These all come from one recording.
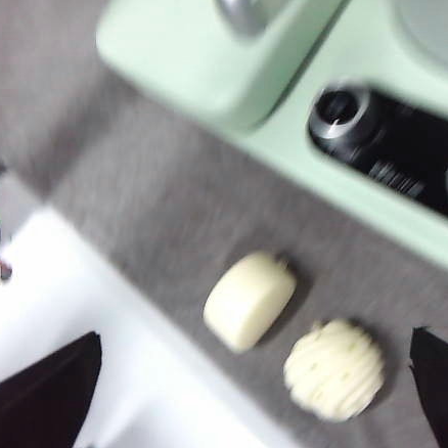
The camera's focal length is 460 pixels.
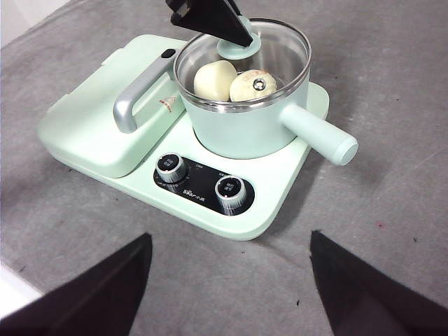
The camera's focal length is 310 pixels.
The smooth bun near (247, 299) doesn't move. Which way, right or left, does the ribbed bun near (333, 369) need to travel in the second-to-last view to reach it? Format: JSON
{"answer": "left"}
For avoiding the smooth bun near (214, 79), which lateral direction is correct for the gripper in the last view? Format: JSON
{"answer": "right"}
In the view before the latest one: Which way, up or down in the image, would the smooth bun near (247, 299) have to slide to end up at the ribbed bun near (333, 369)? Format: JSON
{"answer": "down"}
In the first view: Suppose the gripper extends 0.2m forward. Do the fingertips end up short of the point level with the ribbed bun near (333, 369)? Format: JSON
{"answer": false}
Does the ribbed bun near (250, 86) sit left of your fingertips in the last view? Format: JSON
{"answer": false}
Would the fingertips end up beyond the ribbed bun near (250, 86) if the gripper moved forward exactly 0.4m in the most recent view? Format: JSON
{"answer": true}
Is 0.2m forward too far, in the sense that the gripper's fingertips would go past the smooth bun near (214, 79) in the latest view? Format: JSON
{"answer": false}
